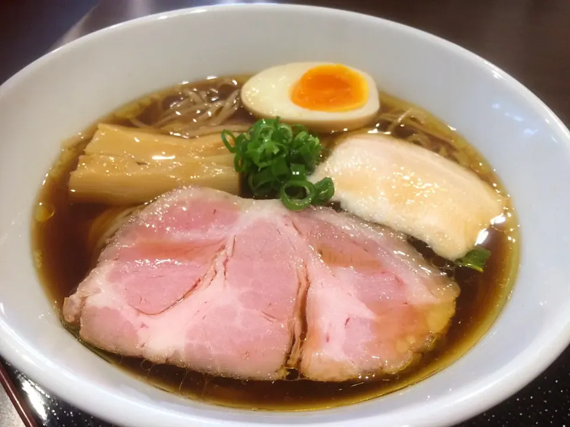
Input: Which of the two, the egg yolk or the soft boiled egg half, is bigger when measured along its longest axis?
Options: the soft boiled egg half | the egg yolk
Output: the soft boiled egg half
Input: Between the egg yolk and the chopped green onion located at (x=279, y=162), which is nearer the lens?
Options: the chopped green onion | the egg yolk
Output: the chopped green onion
